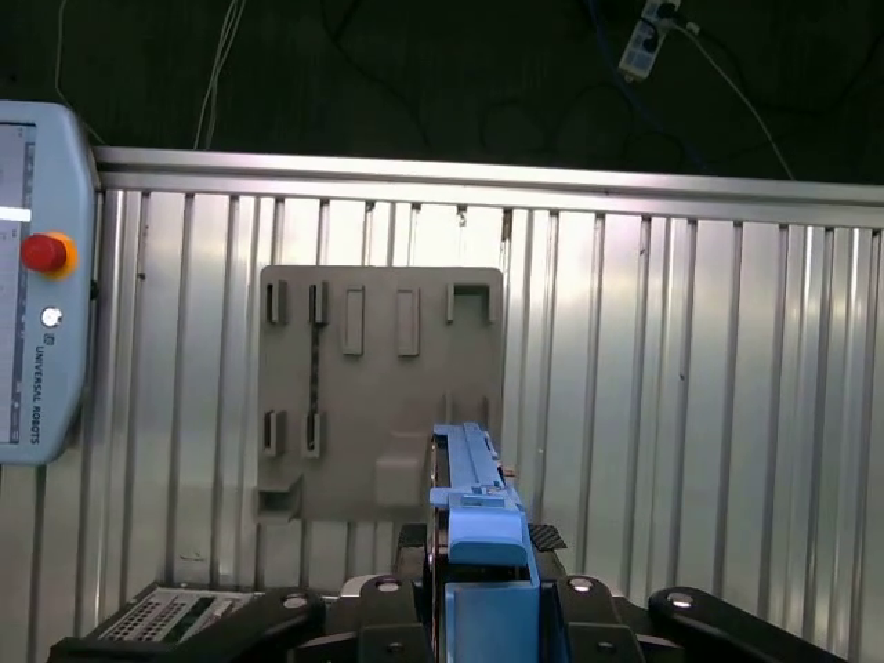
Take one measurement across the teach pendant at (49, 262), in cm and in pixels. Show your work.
True size ≈ 29.0 cm
Opposite edges: (49, 104), (49, 460)
Size in pixels = 460 - 104 = 356 px
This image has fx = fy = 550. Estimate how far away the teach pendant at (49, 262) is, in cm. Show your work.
Depth = focal length × true size / size in pixels = 550 × 29.0 / 356 = 44.8 cm
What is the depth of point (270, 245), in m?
0.477
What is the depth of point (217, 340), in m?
0.477
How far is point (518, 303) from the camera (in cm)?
47.4
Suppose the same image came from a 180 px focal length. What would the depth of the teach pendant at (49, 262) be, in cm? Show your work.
Depth = focal length × true size / size in pixels = 180 × 29.0 / 356 = 14.7 cm
